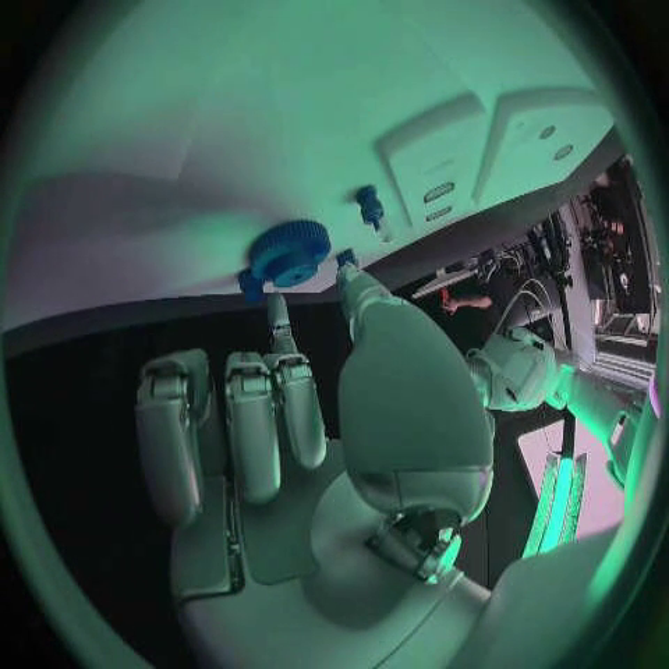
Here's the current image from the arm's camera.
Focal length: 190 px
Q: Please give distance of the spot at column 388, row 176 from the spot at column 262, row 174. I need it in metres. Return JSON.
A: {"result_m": 0.068}
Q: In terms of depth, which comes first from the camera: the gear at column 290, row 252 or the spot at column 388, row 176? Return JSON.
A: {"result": "spot at column 388, row 176"}
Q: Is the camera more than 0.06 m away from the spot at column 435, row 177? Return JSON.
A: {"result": true}
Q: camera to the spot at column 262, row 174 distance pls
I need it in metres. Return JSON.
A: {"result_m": 0.066}
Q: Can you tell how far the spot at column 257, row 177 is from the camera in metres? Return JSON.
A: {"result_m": 0.066}
